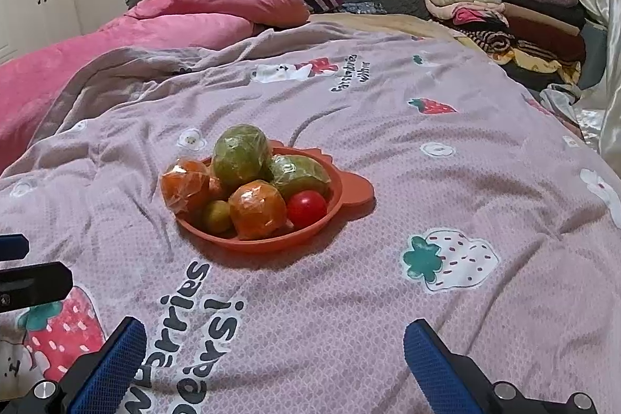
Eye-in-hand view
### width of the red tomato @ <307, 209>?
A) 0.015 meters B) 0.008 meters C) 0.030 meters
C

### What's the 3D distance the bed @ <515, 140> to the red tomato @ <307, 209>?
A) 0.276 meters B) 0.604 meters
A

### From the camera, how far is the bed @ <515, 140>?
A) 0.519 meters B) 0.950 meters C) 0.155 meters D) 0.283 meters
D

### Which one is farther, camera-wise: the pink blanket @ <24, 95> or the red tomato @ <307, 209>?
A) the red tomato B) the pink blanket
B

